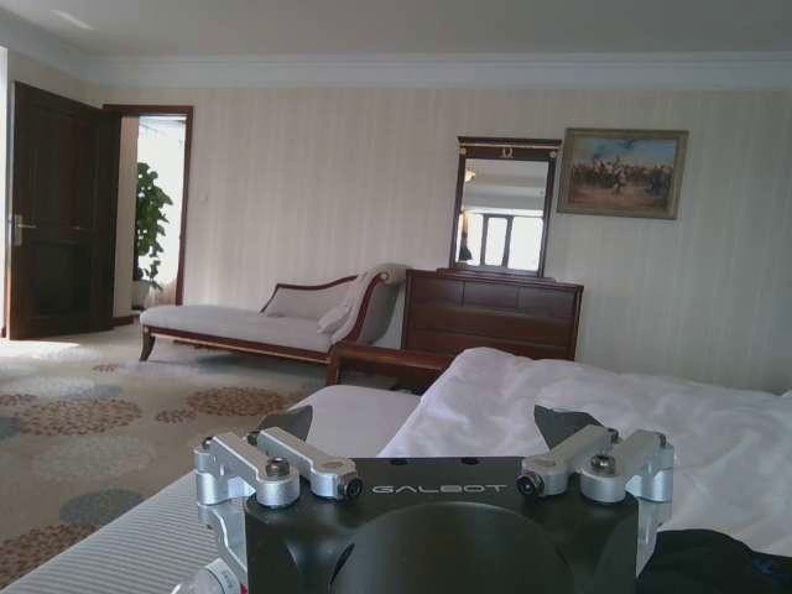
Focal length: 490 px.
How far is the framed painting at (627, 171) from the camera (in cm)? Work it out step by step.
True span: about 78.4 cm
Opposite edges: (562, 168), (682, 175)
Span in pixels = sqrt((682 - 562)^2 + (175 - 168)^2) = 120 px
Depth = focal length * true span / span in pixels = 490 * 78.4 / 120 = 320.1 cm
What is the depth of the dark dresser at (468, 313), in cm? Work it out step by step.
True span: about 111.3 cm
Opposite edges: (405, 307), (577, 324)
Span in pixels = sqrt((577 - 405)^2 + (324 - 307)^2) = 173 px
Depth = focal length * true span / span in pixels = 490 * 111.3 / 173 = 315.2 cm
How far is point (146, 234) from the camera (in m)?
5.06
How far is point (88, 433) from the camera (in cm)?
218.6
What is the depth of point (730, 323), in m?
3.26
